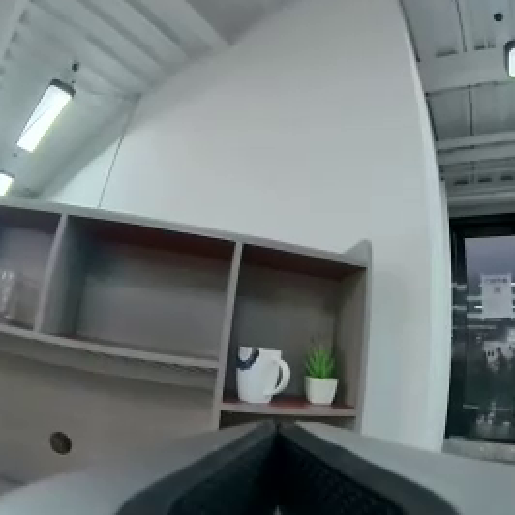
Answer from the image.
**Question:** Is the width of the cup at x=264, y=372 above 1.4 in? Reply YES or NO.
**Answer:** YES.

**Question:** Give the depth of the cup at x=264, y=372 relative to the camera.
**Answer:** Approx. 47.4 cm.

